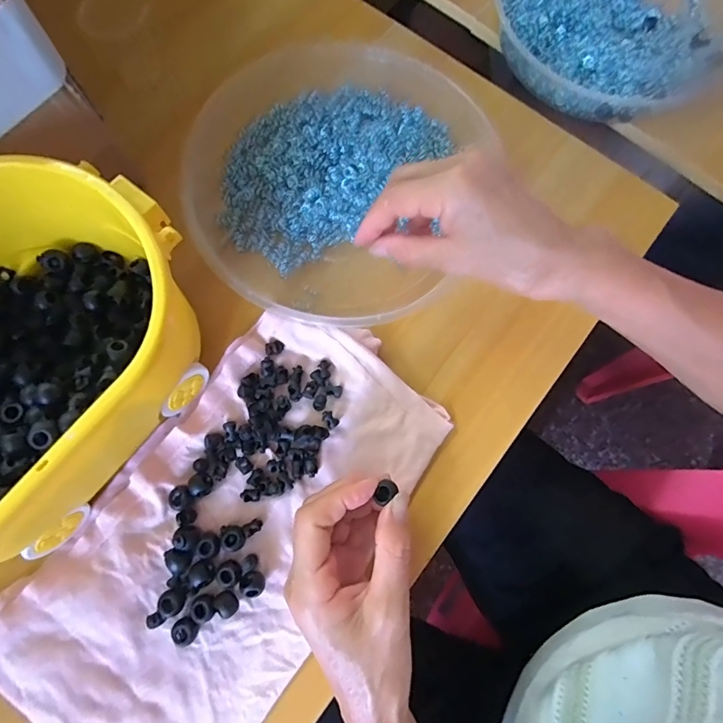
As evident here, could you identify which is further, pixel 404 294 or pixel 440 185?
pixel 404 294

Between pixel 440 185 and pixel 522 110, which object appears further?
pixel 522 110

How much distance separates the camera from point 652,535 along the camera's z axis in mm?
445

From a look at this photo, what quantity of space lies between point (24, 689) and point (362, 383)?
0.28 m

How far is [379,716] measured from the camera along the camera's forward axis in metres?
0.23

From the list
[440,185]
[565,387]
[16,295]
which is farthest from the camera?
[565,387]

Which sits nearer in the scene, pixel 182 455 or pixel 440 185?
pixel 440 185

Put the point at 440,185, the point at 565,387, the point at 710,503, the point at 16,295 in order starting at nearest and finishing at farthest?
1. the point at 440,185
2. the point at 16,295
3. the point at 710,503
4. the point at 565,387

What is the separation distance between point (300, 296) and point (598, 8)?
369 millimetres

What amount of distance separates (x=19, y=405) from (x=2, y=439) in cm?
2.5

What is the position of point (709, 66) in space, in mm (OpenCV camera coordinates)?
(296, -252, 372)

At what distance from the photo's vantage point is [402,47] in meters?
0.39

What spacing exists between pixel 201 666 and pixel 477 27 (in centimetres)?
56.2

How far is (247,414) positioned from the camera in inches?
11.91

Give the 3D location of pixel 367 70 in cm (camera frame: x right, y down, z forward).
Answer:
(0.5, -24.3, 36.5)

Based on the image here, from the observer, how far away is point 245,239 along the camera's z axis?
0.34 meters

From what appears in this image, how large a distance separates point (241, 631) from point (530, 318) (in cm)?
28.8

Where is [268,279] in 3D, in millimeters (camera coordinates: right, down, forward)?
(-70, -62, 330)

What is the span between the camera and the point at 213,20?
0.40 meters

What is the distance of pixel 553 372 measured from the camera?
12.47 inches

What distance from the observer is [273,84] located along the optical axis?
37.2 centimetres

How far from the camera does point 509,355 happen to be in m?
0.32

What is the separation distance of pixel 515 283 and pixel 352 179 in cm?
16.3
